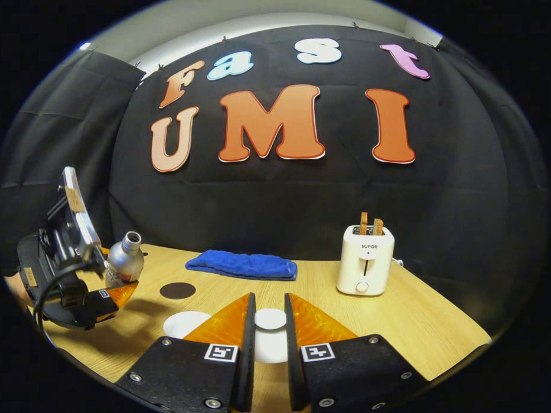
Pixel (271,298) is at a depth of 0.414 metres.
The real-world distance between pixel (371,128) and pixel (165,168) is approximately 0.864 metres.
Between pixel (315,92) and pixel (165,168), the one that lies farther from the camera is pixel (165,168).
